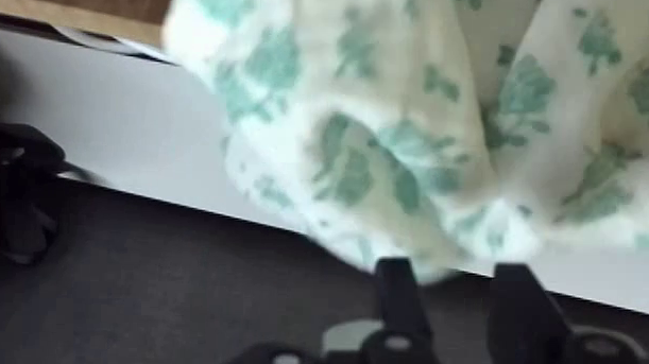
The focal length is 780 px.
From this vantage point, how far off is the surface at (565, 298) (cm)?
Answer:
~64.5 centimetres
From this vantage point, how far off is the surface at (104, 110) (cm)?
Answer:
~62.4 centimetres
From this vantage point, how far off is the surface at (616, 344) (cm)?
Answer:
~12.9 centimetres
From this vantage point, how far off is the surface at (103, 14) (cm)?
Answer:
~19.3 centimetres
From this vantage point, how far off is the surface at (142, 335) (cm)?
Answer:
~62.5 centimetres
